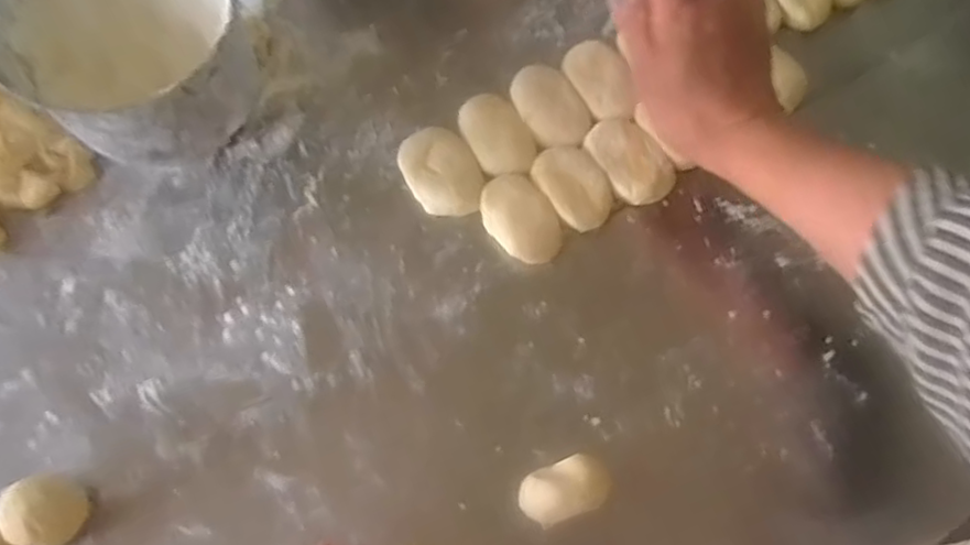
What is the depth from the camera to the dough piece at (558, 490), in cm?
44.4
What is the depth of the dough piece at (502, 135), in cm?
52.6
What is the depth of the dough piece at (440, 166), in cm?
52.0
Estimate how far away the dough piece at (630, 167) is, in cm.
52.4
